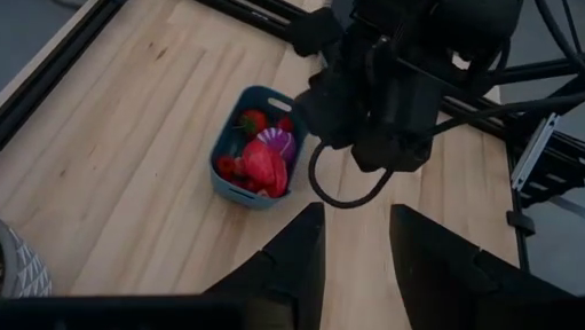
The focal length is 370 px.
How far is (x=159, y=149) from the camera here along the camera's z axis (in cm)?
48.3

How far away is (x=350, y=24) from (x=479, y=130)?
33.3 cm

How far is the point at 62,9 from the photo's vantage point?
5.183ft

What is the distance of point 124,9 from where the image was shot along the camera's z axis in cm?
57.1

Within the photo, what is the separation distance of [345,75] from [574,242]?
223.3 centimetres

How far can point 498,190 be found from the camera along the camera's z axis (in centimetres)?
65.2

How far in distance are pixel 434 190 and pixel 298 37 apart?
14.01 inches

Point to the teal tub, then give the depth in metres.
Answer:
(234, 182), 0.464 metres

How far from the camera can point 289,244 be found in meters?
0.078

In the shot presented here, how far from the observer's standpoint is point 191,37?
1.929 ft

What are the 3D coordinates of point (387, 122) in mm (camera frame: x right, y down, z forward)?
(76, -34, 292)

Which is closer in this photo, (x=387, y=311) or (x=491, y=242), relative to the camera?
(x=387, y=311)

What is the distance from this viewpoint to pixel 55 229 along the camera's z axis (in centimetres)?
40.6

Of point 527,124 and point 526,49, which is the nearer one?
point 527,124

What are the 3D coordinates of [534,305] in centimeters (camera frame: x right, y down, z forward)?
(3.0, 1.7, 4.3)

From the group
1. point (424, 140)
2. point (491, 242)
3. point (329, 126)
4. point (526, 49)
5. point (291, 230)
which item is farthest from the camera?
point (526, 49)

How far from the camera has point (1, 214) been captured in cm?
39.7

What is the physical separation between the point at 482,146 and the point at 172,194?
57.1 centimetres
